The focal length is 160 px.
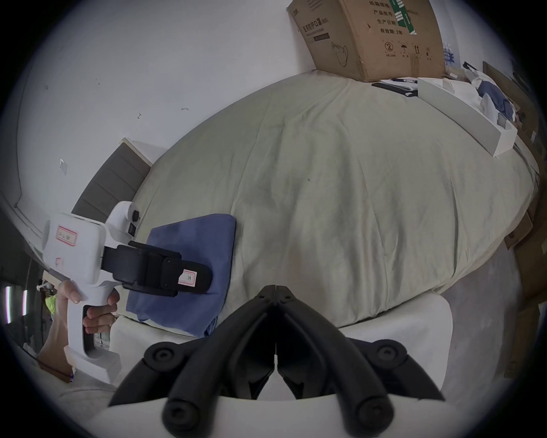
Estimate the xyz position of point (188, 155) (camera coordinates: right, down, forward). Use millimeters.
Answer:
(-359, -270, 596)

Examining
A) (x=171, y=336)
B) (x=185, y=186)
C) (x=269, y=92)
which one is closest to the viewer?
(x=171, y=336)

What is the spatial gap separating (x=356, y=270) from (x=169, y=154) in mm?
1176

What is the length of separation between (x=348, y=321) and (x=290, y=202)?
167mm

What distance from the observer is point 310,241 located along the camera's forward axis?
188 millimetres

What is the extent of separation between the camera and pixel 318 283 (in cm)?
16.0

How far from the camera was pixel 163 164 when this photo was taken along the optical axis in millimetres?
789

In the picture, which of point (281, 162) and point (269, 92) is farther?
point (269, 92)

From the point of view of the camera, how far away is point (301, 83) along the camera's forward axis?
0.575m

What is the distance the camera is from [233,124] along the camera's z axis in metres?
0.556

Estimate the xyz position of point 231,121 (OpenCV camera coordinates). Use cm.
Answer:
(-17.4, -40.6, 58.6)

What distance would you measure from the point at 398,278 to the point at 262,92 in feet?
3.253

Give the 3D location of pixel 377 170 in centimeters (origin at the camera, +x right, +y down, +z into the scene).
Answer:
(14.9, -6.9, 19.5)

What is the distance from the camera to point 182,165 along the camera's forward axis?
1.833 feet

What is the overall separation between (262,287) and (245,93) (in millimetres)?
1144

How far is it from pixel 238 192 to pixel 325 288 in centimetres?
21.9

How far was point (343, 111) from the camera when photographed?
30.8 cm

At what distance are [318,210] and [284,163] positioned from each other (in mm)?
122

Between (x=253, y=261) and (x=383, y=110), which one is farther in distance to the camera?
(x=383, y=110)

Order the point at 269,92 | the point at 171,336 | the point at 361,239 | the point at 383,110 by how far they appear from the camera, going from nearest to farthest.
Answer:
the point at 361,239
the point at 171,336
the point at 383,110
the point at 269,92

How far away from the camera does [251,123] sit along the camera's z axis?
1.546 ft

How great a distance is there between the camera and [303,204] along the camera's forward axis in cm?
21.9

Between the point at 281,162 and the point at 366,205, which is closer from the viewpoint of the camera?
the point at 366,205
